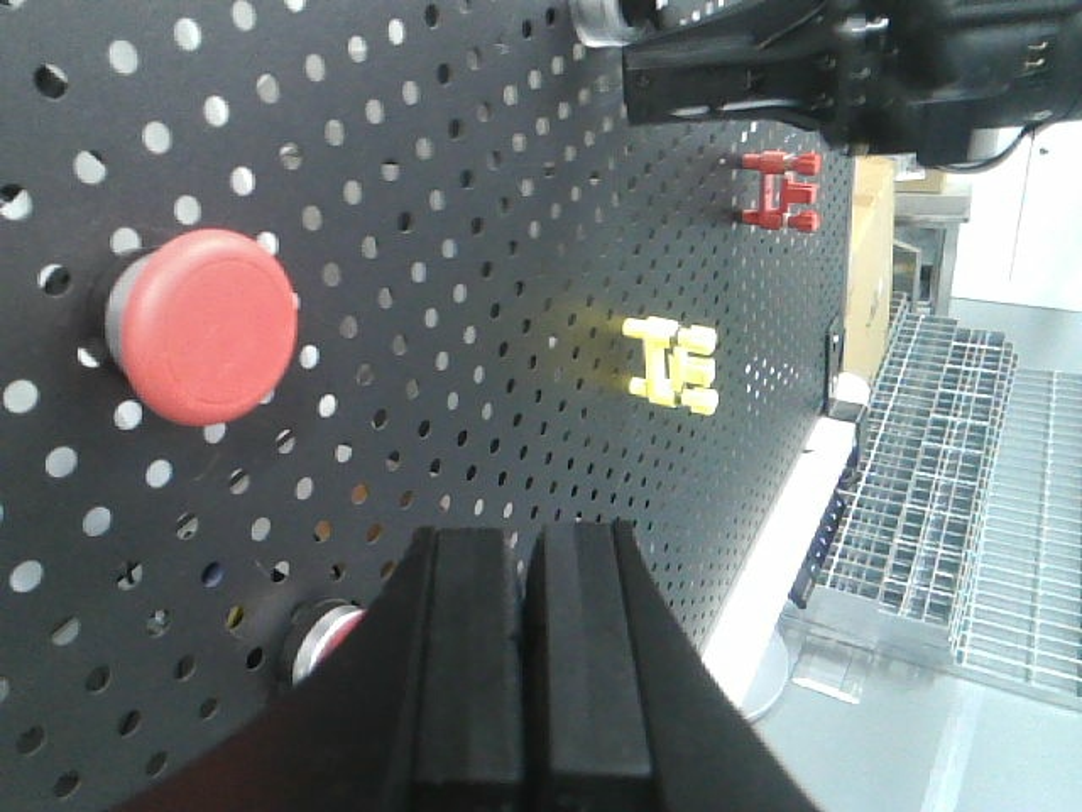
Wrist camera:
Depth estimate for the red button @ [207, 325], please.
About 18.0 cm.
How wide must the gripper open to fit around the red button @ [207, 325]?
About 4.2 cm.
